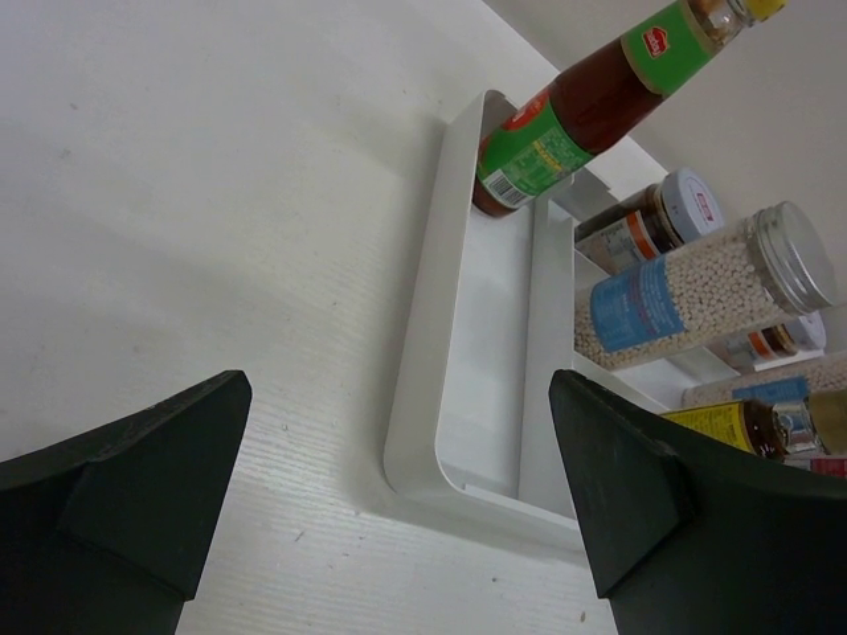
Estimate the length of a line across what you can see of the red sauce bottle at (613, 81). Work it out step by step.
Actual span ≈ 4.5 cm
Opposite edges: (592, 55), (643, 118)
Apparent span = √((643 - 592)² + (118 - 55)²) = 81 px
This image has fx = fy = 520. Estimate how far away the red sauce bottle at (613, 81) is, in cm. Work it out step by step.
Distance = focal length × actual span / apparent span = 520 × 4.5 / 81 = 28.9 cm
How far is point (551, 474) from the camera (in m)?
0.28
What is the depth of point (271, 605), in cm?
19.8
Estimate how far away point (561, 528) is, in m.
0.25
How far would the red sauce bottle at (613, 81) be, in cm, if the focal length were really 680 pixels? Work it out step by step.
Distance = focal length × actual span / apparent span = 680 × 4.5 / 81 = 37.8 cm
